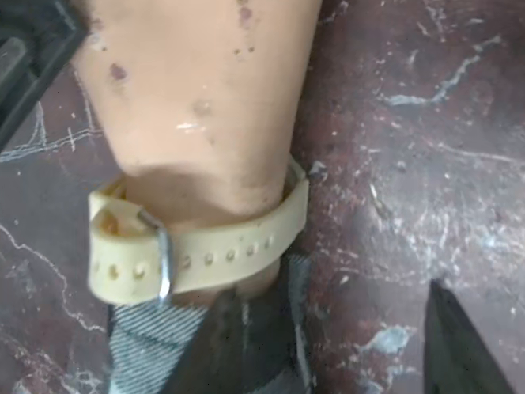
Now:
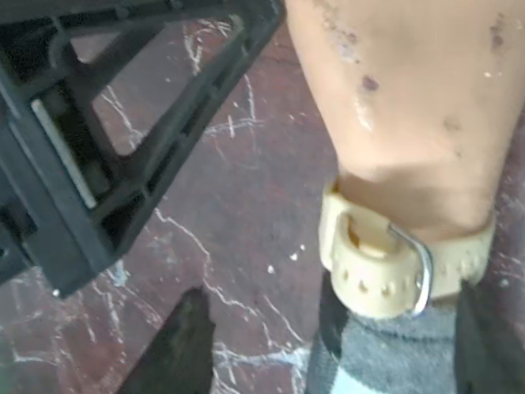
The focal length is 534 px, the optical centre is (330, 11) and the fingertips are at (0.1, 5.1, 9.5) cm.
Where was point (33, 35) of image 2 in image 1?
out of view
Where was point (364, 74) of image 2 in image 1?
[111, 62]
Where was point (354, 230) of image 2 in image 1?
[116, 225]
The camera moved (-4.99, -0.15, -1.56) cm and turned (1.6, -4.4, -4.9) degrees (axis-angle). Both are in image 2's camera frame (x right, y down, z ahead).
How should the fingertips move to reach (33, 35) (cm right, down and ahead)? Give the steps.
Match in image 1: out of view, so can't triangulate
Estimated depth ≈ 12.2 cm
Right of the camera = (x - centre x) * depth / focal length = (33 - 330) * 12.2 / 534 = -6.8 cm
Down from the camera = (y - centre y) * depth / focal length = (35 - 11) * 12.2 / 534 = 0.5 cm
From the fingertips = (right, down, depth) - fingertips = (-6.8, 0.5, 12.2) - (0.1, 5.1, 9.5) = (-6.9, -4.6, 2.7) cm
Between the fingers? no
